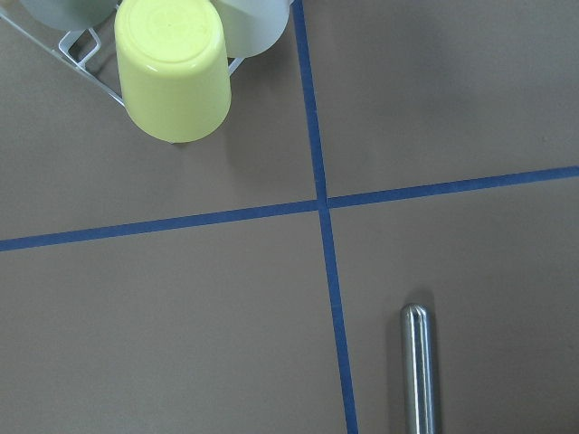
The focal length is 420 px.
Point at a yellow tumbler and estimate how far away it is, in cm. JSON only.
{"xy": [172, 58], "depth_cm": 22.5}
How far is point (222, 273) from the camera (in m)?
0.380
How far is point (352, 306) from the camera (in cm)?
37.9
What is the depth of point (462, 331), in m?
0.378
